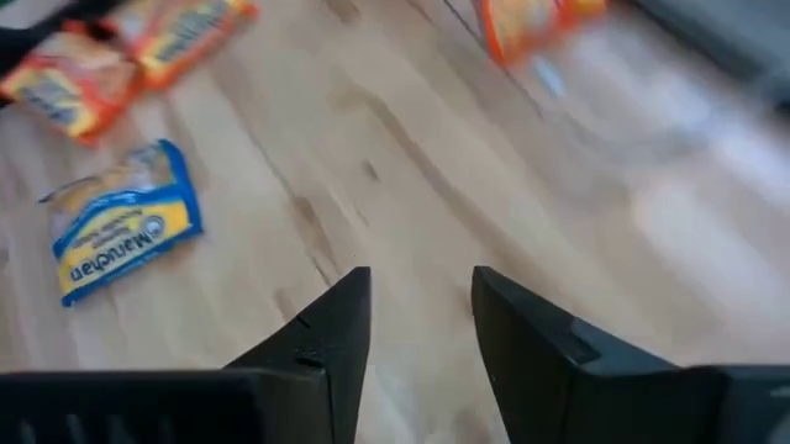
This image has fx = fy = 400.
gripper advance to level with the Chicken packet @ [125, 213] (mm) ... 235
sideways alignment to the Chicken packet @ [125, 213] (mm; count right as positive) ... -246
